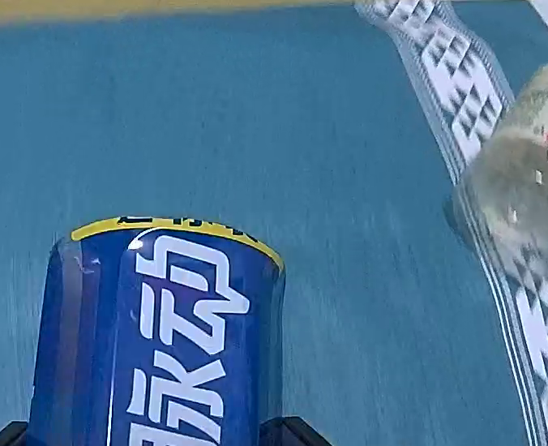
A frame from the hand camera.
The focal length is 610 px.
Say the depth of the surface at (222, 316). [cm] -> 12.9 cm
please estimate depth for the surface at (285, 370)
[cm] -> 23.5 cm
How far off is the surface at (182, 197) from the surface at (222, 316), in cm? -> 13.9 cm
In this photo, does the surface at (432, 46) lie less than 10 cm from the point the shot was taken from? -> no
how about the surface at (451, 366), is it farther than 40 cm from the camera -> no
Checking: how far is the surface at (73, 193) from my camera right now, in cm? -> 25.2 cm
